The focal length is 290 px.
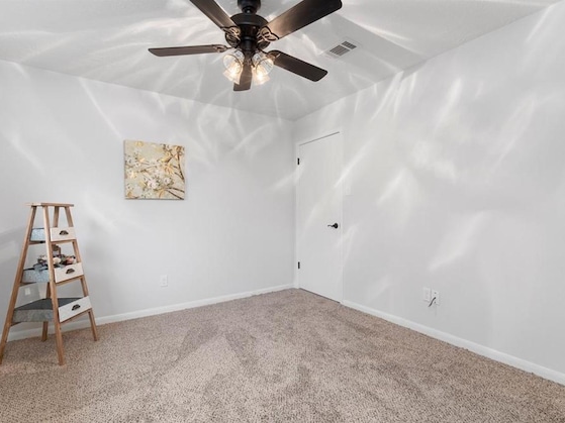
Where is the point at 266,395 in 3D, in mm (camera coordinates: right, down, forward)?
(-96, 1066, 1673)

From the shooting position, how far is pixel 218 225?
341 cm

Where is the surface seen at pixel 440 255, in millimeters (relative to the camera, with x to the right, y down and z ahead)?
(1293, 366, 2425)

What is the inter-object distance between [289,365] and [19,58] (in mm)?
3202

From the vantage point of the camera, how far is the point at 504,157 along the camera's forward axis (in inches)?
81.2

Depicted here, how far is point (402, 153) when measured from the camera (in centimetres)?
269

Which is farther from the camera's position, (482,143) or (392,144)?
(392,144)

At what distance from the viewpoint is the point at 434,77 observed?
8.04 ft

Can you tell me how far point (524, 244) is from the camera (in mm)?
1984

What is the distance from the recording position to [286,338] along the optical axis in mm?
2403

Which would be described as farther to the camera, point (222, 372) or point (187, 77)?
point (187, 77)

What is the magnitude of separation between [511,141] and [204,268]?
2.98 meters

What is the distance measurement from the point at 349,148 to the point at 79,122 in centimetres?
269

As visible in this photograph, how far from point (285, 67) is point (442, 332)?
236 centimetres

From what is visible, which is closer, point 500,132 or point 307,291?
point 500,132

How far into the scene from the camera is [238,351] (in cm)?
218

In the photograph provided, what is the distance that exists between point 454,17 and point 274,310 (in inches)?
112

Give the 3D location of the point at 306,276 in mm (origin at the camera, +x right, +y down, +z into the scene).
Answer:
(315, 854, 3831)

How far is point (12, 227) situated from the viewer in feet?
7.70

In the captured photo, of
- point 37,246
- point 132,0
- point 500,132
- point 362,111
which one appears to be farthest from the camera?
point 362,111

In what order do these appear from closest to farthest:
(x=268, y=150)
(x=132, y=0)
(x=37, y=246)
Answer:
(x=132, y=0) → (x=37, y=246) → (x=268, y=150)

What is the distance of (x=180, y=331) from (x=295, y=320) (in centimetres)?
106

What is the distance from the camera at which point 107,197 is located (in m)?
2.74
